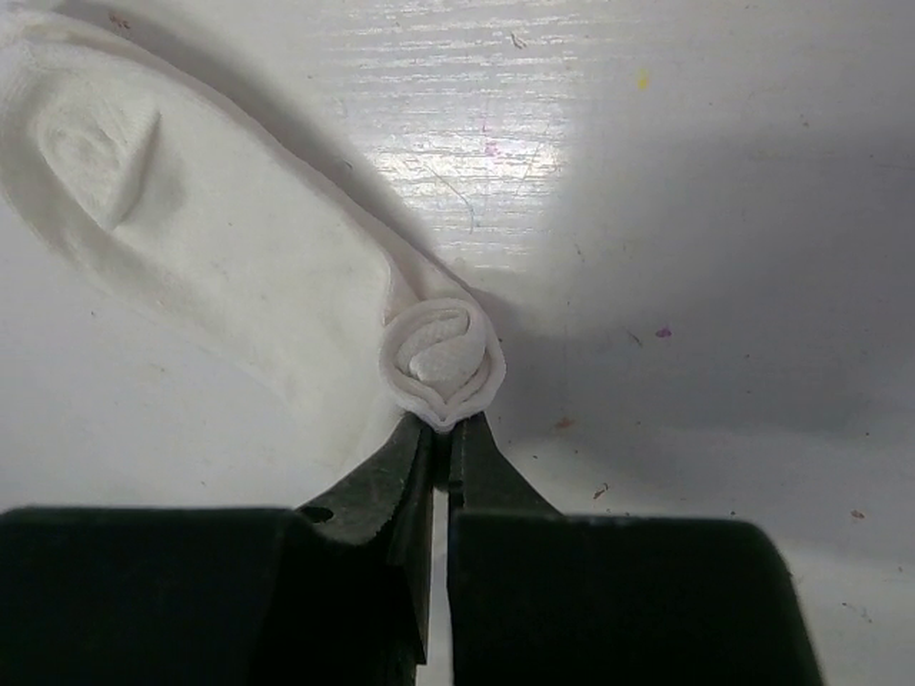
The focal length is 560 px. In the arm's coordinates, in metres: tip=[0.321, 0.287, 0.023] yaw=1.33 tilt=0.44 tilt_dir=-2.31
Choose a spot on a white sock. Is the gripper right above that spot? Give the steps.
White sock: at (137, 172)
Spot straight below the gripper: (467, 380)
Gap right in the picture ≈ -0.093 m
Gap up in the picture ≈ 0.050 m
Picture right, in the arm's axes = (cos(yaw), sin(yaw)) = (cos(1.33), sin(1.33)) = (0.238, 0.971)
Picture up, in the arm's axes = (-sin(yaw), cos(yaw)) = (-0.971, 0.238)
Move = gap right × picture right + gap up × picture up = -0.093 × (0.238, 0.971) + 0.050 × (-0.971, 0.238) = (-0.071, -0.078) m
Goal = tip + move = (0.321, 0.287) + (-0.071, -0.078) = (0.250, 0.209) m
Length of the move = √((-0.071)² + (-0.078)²) = 0.105 m
Lined up (within 0.02 m)? 0.105 ≥ 0.02, so no
